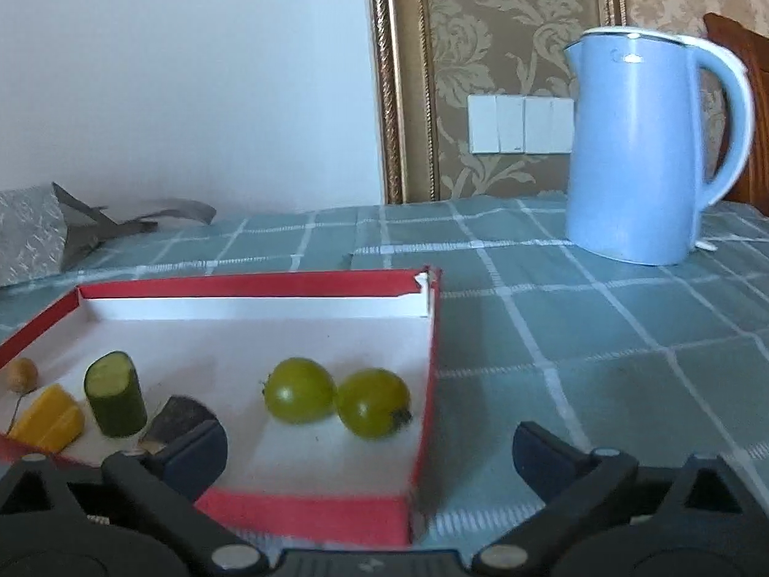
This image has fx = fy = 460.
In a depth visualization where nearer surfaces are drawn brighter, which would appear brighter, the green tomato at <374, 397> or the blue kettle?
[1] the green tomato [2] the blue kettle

[1] the green tomato

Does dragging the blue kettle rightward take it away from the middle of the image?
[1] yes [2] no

[1] yes

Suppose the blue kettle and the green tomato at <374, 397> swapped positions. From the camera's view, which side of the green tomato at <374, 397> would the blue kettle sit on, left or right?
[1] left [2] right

[1] left

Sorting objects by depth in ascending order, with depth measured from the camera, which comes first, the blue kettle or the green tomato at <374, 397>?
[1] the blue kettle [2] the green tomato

[2] the green tomato

